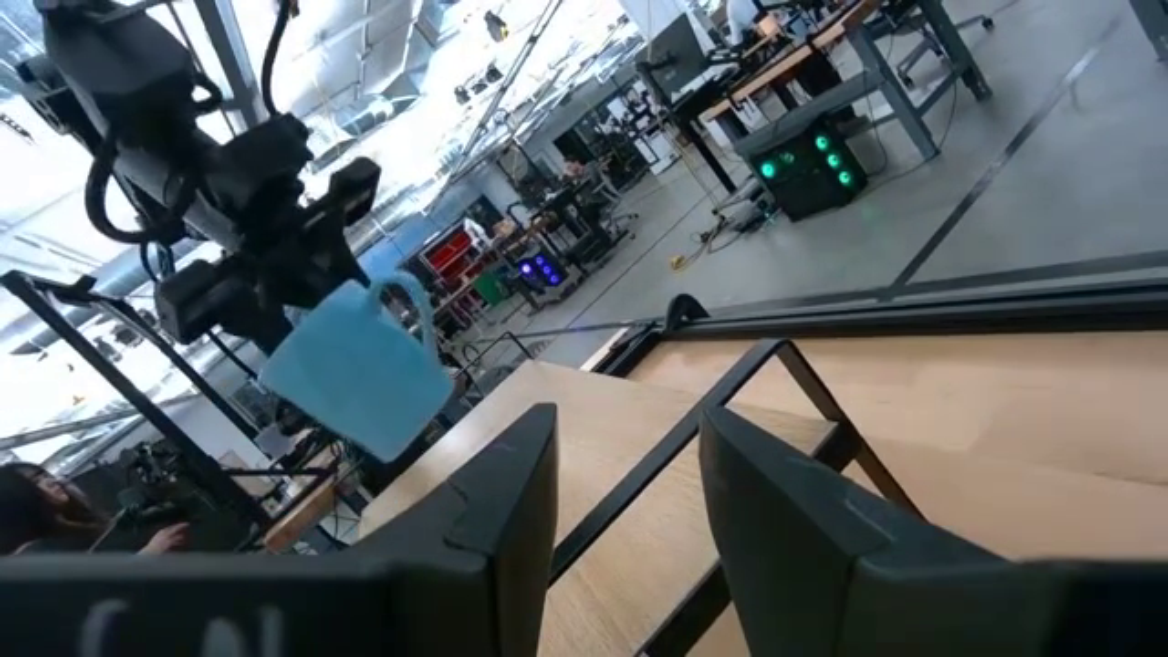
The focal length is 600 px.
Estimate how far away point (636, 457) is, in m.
0.245
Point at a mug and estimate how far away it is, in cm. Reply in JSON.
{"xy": [351, 367], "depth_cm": 36.1}
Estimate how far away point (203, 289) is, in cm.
37.1
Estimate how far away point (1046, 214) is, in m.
2.144
